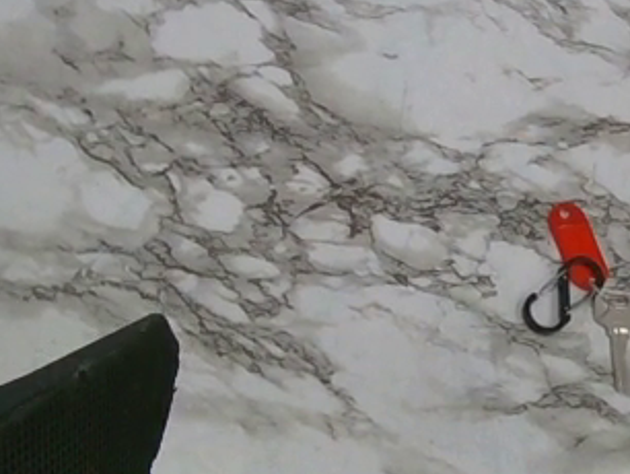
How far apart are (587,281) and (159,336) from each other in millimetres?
295

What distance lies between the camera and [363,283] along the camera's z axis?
379mm

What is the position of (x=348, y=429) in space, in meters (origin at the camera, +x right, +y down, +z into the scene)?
(0.015, 0.083, 0.351)

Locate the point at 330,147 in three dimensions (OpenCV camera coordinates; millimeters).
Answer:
(9, -44, 405)

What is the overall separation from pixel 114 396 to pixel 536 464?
0.27 metres

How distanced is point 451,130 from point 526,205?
0.181 ft

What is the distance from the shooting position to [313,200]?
39.2 cm

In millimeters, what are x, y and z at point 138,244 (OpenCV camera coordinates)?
(-76, 3, 373)

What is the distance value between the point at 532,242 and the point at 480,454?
0.364 feet

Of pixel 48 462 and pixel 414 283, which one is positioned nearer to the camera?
pixel 48 462

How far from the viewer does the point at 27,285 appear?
1.179 feet

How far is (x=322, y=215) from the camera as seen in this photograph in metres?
0.39

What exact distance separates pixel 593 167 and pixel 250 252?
19.0 centimetres

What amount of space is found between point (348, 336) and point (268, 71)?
0.472 feet

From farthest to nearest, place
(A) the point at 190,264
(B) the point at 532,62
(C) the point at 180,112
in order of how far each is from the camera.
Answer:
(B) the point at 532,62
(C) the point at 180,112
(A) the point at 190,264

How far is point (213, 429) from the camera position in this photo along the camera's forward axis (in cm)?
34.4

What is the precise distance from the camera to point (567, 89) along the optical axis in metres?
0.44

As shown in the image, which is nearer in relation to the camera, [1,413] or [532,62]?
[1,413]

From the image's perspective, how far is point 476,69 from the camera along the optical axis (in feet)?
1.44

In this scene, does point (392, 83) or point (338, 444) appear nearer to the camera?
point (338, 444)

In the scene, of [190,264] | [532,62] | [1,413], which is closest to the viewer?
[1,413]

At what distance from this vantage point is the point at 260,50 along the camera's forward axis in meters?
0.42

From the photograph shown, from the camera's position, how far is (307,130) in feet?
1.34
